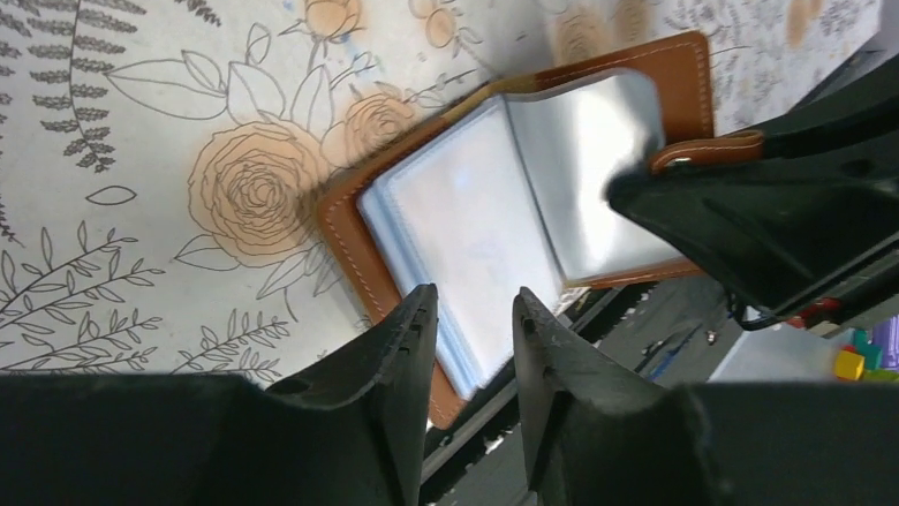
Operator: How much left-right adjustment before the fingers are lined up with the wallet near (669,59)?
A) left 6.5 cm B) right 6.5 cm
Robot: B
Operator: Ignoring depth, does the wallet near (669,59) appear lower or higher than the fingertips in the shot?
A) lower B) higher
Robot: B
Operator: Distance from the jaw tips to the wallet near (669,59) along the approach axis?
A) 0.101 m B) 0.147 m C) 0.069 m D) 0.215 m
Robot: C
